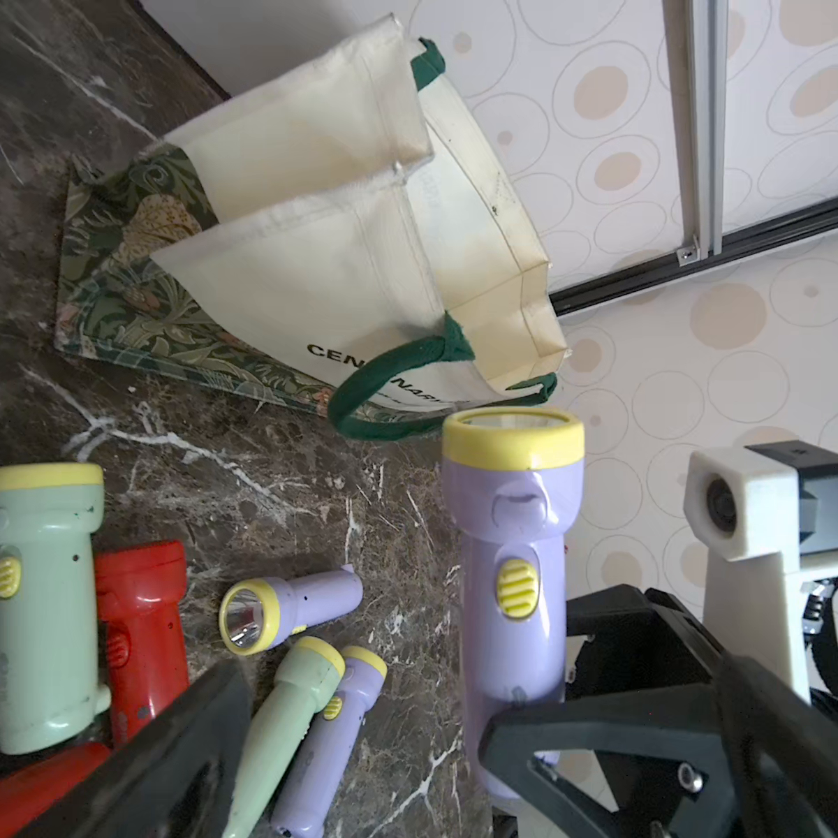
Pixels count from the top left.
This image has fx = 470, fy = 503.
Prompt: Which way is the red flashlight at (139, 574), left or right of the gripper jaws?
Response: The answer is left.

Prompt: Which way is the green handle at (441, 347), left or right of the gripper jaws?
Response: The answer is left.

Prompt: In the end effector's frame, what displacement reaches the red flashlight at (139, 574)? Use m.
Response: Go 0.18 m left, 0.09 m down and 0.13 m forward.

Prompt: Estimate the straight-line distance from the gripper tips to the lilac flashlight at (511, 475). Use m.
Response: About 0.05 m straight-line.

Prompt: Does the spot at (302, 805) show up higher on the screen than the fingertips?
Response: No.

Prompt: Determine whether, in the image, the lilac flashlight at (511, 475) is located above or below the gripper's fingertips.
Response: In the image, the lilac flashlight at (511, 475) is above the gripper's fingertips.

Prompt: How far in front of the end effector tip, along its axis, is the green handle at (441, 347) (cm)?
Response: Still 17 cm.

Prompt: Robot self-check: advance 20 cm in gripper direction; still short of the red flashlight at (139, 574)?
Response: No

